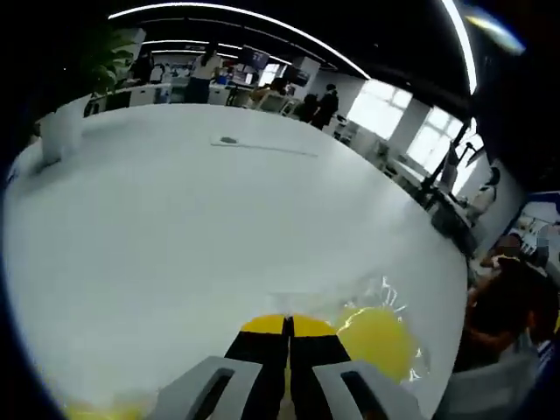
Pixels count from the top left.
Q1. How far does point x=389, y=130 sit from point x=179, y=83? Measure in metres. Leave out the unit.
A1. 4.17

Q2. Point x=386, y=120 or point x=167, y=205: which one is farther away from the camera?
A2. point x=386, y=120

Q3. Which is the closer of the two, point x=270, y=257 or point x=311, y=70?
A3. point x=270, y=257

